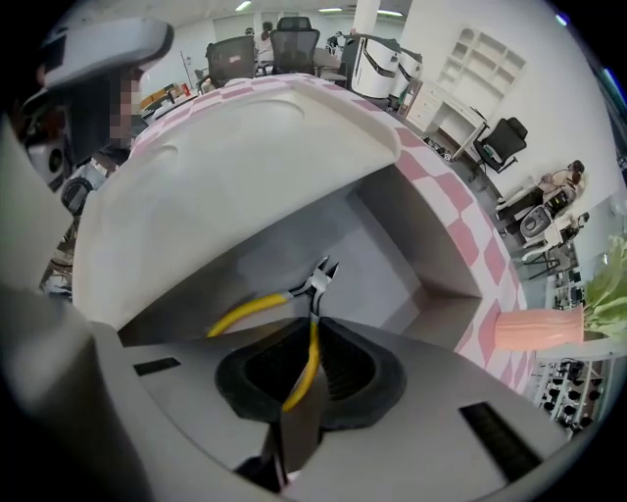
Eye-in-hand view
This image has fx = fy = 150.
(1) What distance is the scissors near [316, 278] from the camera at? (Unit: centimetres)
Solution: Depth: 11.8 centimetres.
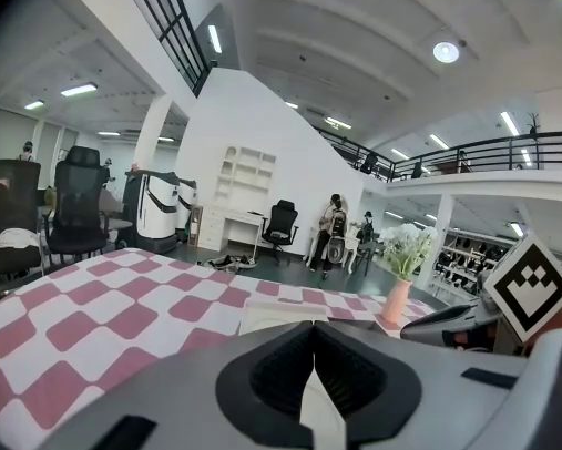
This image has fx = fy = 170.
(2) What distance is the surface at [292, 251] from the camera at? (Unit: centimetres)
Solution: Depth: 321.2 centimetres.
